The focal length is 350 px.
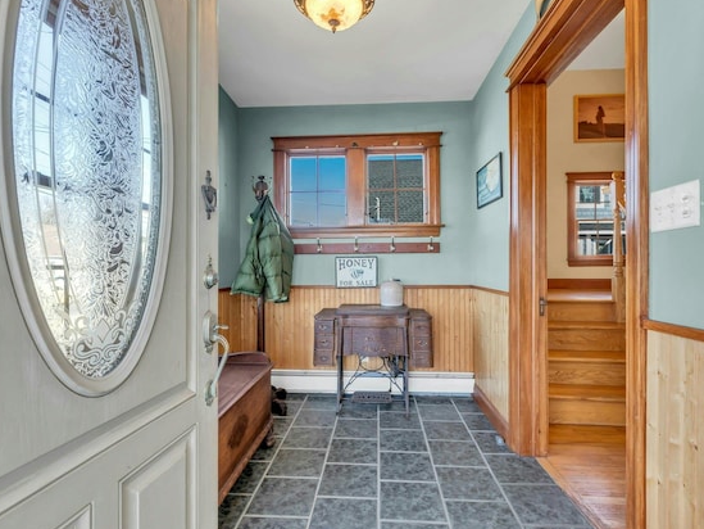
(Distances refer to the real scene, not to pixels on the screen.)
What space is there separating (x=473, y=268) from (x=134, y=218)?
2963 mm

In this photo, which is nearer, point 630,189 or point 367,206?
point 630,189

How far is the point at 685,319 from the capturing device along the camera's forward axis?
1009mm

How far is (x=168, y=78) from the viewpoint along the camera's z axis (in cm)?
80

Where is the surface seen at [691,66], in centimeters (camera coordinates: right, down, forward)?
(95, -55, 98)

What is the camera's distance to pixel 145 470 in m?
0.71

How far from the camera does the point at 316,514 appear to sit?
169cm

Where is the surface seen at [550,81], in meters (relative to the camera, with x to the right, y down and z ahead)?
(1.25, -1.15, 2.21)

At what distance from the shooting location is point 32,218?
0.52 m

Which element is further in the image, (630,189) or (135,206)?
(630,189)

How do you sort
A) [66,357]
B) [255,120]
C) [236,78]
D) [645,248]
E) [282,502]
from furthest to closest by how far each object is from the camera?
[255,120] → [236,78] → [282,502] → [645,248] → [66,357]

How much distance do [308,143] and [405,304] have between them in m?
1.78

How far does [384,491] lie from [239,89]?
317 cm

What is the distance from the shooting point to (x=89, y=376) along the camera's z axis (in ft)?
1.94

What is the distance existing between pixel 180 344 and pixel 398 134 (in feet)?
9.80

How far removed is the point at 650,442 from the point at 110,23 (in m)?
1.82

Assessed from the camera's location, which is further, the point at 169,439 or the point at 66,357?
the point at 169,439

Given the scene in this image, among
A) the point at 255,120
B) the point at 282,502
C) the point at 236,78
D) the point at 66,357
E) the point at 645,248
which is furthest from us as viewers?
the point at 255,120

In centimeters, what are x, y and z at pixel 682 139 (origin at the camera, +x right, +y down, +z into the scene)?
(95, -36, 102)

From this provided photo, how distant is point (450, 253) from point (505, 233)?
0.93 metres

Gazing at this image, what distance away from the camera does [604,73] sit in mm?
3563

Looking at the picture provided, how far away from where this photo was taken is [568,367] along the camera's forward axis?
2628 mm

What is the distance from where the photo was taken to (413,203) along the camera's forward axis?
338 centimetres
